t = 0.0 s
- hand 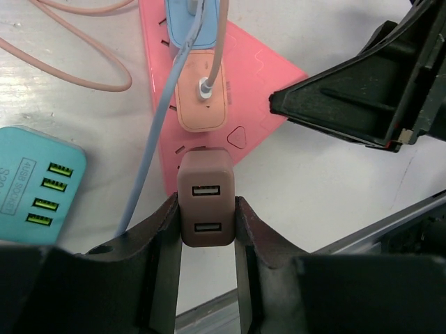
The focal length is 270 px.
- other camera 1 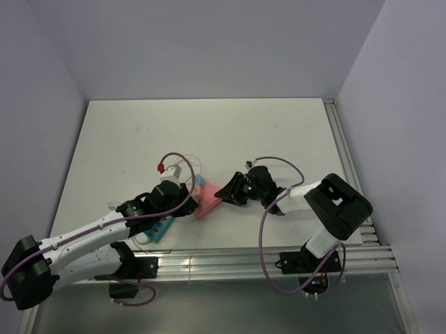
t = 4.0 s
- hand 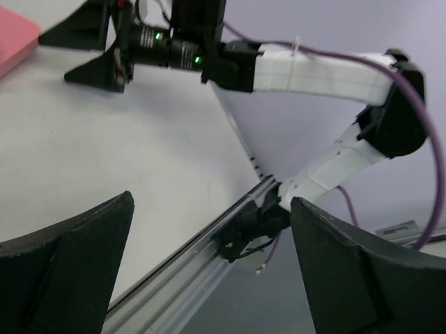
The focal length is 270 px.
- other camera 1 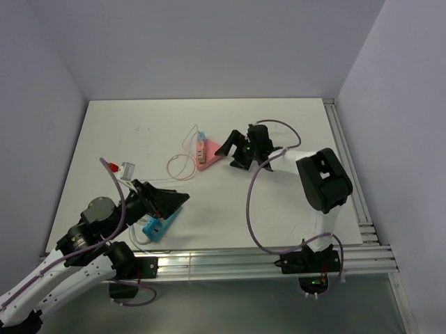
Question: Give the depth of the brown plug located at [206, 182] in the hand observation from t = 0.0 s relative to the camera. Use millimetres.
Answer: It's about 124 mm away.

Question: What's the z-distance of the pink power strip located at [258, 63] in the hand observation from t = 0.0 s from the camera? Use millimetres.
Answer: That's 193 mm.

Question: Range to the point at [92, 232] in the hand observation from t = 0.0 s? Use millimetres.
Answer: That's 201 mm.

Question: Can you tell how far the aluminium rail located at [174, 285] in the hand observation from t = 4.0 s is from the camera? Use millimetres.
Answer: 443 mm, roughly.

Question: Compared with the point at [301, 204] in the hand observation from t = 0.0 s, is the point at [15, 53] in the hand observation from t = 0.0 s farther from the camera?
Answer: no

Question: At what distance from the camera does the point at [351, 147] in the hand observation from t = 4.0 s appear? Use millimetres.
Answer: I'd estimate 412 mm.

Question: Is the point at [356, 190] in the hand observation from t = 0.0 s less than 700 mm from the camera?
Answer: yes

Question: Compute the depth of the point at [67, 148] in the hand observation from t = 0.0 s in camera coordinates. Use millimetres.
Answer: I'd estimate 161 mm.

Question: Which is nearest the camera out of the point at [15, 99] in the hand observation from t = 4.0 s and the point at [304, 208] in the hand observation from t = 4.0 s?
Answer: The point at [304, 208] in the hand observation from t = 4.0 s is closer to the camera.

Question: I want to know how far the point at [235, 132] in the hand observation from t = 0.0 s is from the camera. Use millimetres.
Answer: Somewhere near 202 mm.

